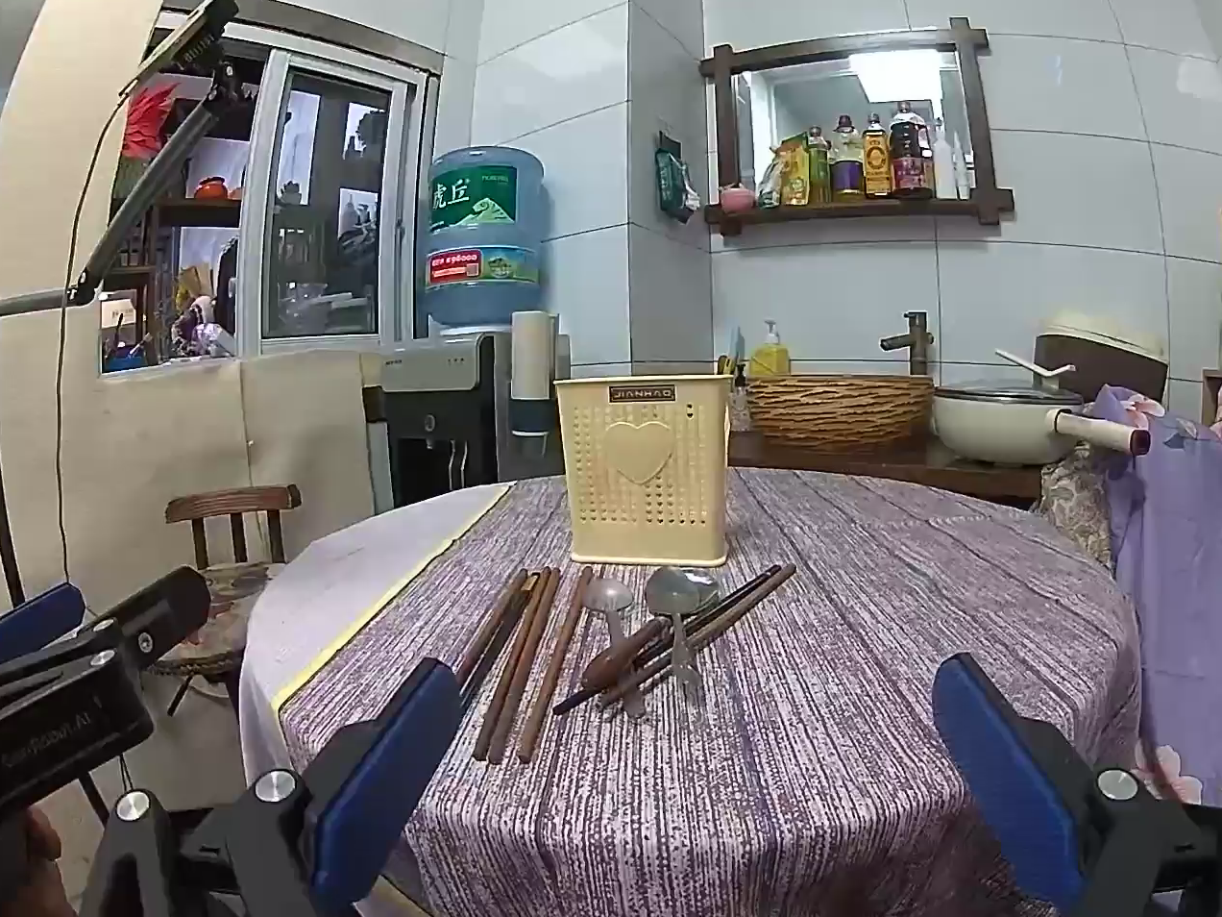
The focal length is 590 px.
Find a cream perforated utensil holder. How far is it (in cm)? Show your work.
Location: (643, 441)
Opposite edges: (566, 470), (725, 470)
Span in the image = 725 − 566 = 159 px
True span ≈ 13.3 cm
Depth = focal length × true span ÷ span in the image = 590 × 13.3 ÷ 159 = 49.4 cm
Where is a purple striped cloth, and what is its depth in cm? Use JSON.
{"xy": [685, 879], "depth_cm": 18.1}
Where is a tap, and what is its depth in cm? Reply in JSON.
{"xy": [915, 337], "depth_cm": 123.3}
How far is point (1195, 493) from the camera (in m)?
0.680
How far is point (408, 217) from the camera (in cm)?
120.0
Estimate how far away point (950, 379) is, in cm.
130.0
